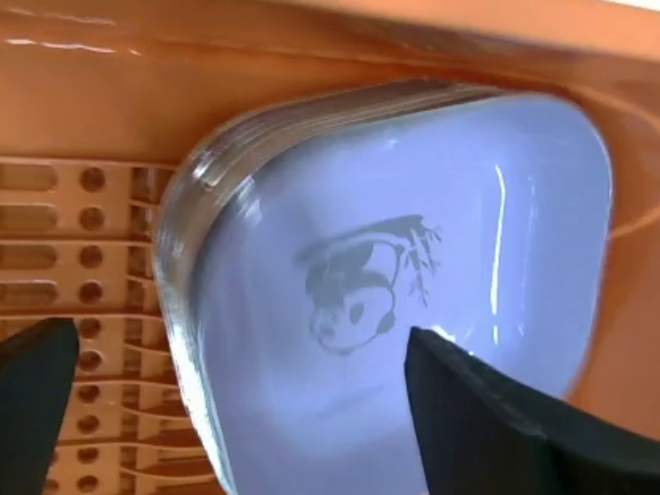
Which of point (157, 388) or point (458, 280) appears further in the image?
point (157, 388)

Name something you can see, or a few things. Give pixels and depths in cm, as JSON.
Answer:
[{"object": "lilac plate", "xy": [388, 302], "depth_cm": 22.4}]

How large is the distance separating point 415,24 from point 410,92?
97 millimetres

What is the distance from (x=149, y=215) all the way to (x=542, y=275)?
0.147 metres

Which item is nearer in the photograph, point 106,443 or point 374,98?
point 374,98

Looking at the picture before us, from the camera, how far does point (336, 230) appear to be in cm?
20.4

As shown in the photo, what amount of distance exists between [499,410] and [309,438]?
0.446 ft

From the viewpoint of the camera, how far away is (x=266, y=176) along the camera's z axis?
0.167 meters

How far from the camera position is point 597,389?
0.775 feet

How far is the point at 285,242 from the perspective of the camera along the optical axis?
7.80 inches

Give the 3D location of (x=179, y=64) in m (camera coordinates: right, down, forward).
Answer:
(-0.055, -0.066, 0.222)

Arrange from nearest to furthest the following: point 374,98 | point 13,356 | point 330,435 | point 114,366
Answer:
point 13,356, point 374,98, point 330,435, point 114,366

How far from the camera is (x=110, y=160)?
0.741ft

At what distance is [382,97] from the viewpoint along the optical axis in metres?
0.193

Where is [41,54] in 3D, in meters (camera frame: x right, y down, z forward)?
(-0.098, -0.066, 0.204)

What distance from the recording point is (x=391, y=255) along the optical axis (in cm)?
21.7

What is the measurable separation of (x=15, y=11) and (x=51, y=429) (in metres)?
0.137

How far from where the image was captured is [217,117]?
9.34 inches
